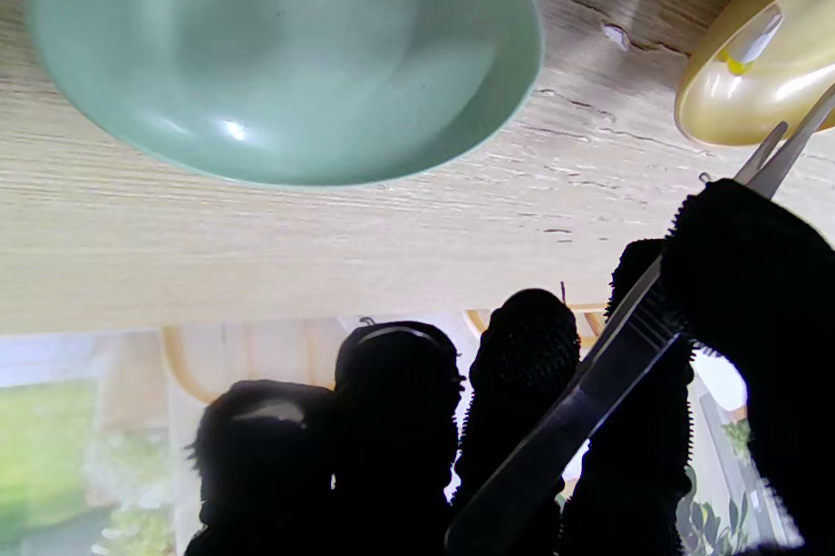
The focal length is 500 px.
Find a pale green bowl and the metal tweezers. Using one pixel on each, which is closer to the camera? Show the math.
Pale green bowl: pixel (283, 81), depth ≈ 12.4 cm
Metal tweezers: pixel (626, 343), depth ≈ 9.0 cm
Depths: 9.0 < 12.4
Closer to the camera: metal tweezers
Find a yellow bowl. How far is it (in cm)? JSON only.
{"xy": [827, 62], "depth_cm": 15.6}
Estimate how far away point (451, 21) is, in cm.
11.3
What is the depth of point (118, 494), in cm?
37.4
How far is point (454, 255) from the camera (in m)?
0.32
